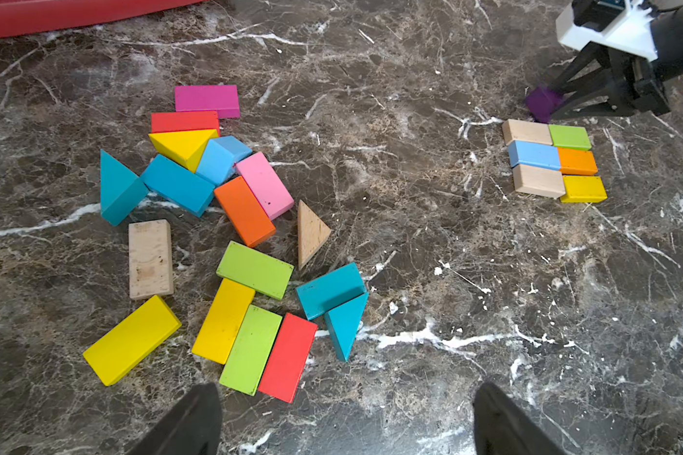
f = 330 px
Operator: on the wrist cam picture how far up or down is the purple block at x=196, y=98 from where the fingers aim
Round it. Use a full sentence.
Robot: According to the wrist camera, the purple block at x=196, y=98 sits relative to the claw's center line at 4 centimeters up.
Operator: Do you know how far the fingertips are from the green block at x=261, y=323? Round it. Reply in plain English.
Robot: Distance from the fingertips to the green block at x=261, y=323: 19 centimeters.
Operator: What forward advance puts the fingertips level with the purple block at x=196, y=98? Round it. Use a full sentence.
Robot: Along where the gripper points, the separation between its tips and the purple block at x=196, y=98 is 28 centimeters.
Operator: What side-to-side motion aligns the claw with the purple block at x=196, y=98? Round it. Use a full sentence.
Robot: Compared with the fingertips, the purple block at x=196, y=98 sits off to the side by 15 centimeters left.
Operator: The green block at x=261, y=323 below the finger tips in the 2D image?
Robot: No.
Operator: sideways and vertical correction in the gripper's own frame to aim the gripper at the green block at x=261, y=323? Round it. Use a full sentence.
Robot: To center the green block at x=261, y=323 on the tool axis, the gripper moves 7 centimeters left and 11 centimeters down.
